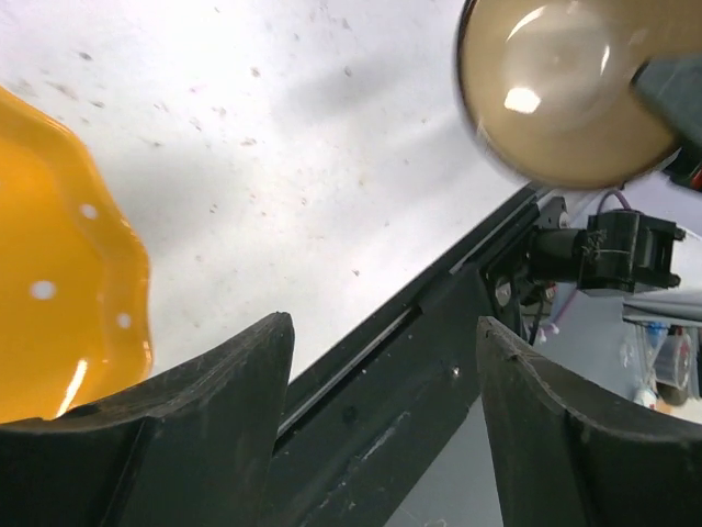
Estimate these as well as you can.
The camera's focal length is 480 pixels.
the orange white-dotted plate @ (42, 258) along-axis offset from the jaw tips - 3.7 centimeters
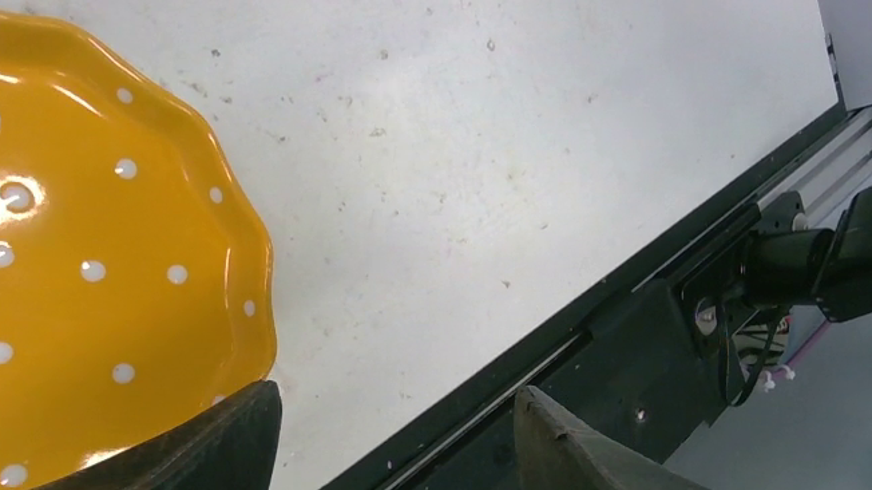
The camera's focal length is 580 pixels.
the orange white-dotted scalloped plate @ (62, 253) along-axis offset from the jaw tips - 7.2 centimeters
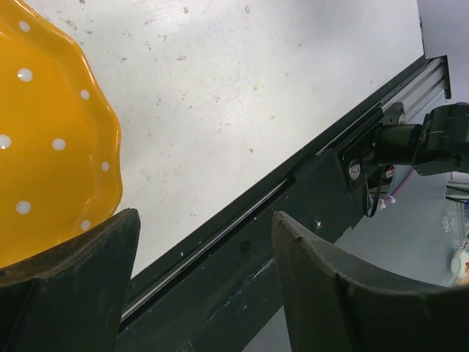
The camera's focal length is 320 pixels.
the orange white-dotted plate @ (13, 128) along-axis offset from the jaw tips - 5.7 centimeters
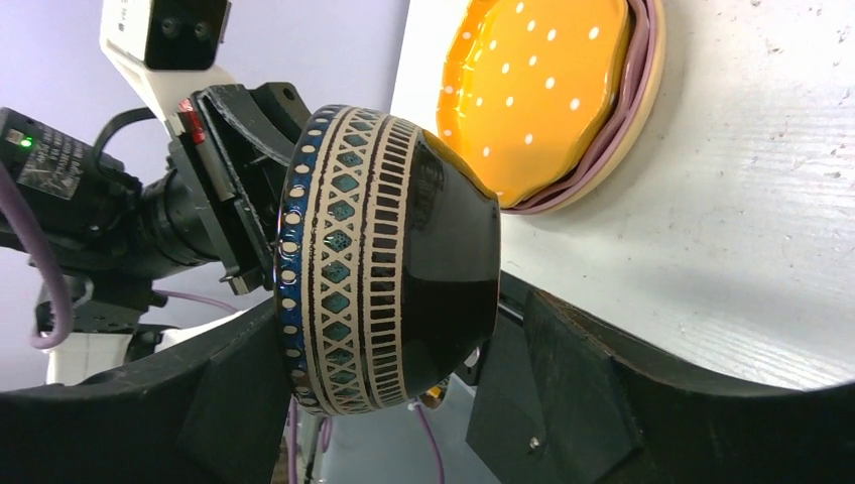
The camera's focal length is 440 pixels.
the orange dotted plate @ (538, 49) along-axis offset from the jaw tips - 22.7 centimeters
